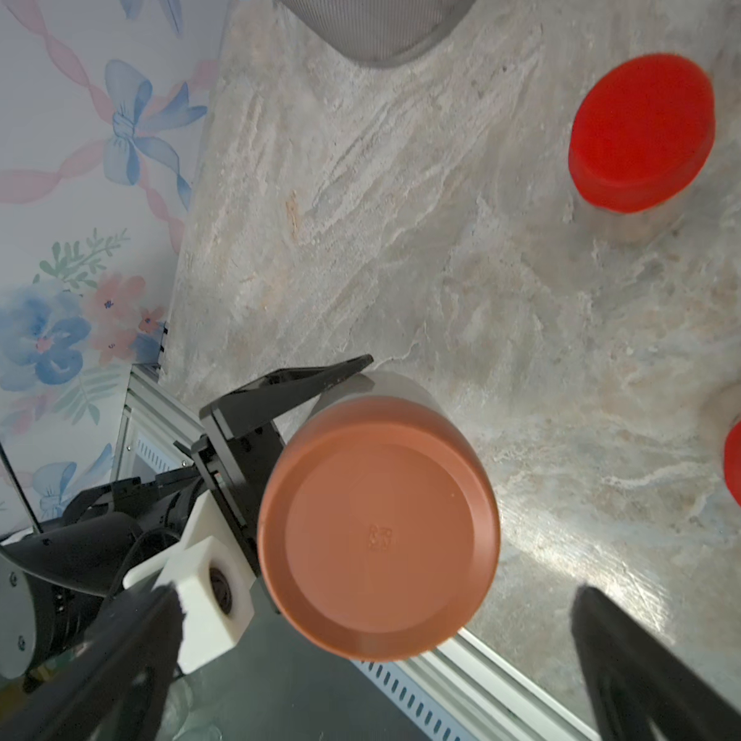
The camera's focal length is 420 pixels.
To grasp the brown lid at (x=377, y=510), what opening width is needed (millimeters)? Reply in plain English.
The width across the brown lid at (x=377, y=510) works out to 76 millimeters.
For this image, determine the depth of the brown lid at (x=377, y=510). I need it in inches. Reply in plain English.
The estimated depth of the brown lid at (x=377, y=510) from the camera is 5.2 inches.
